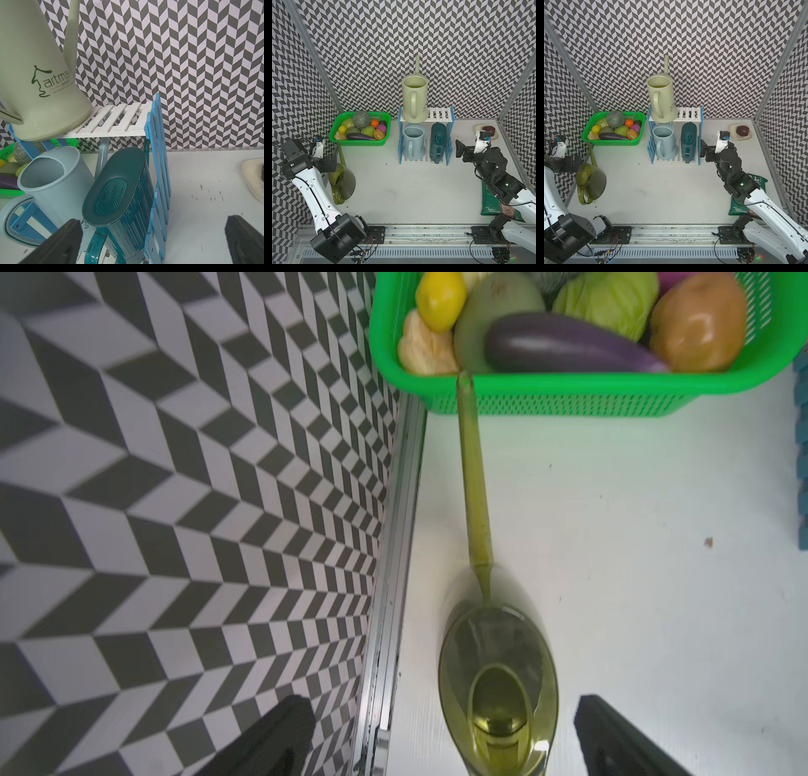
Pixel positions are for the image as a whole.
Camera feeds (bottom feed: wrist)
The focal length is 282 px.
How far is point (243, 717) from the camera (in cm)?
20.6
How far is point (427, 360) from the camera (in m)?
0.305
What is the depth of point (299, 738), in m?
0.087
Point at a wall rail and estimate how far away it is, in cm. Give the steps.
Position in the image: (390, 577)
Endpoints: (375, 584), (407, 588)
Size in pixels = √((407 − 375)² + (588 − 584)²) = 32 px
True size ≈ 4.3 cm
Depth = focal length × true size ÷ size in pixels = 282 × 4.3 ÷ 32 = 37.9 cm
